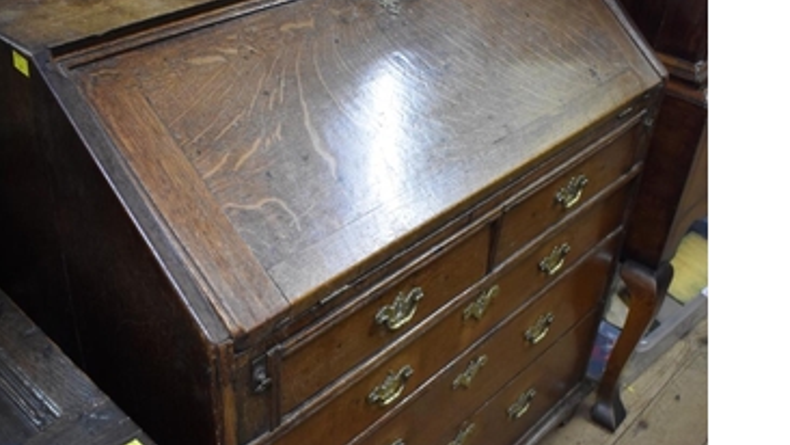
<question>How far off is the long drawer seen at column 417, row 359 from whoever took this picture?
(A) 1.80 m (B) 1.01 m</question>
<answer>A</answer>
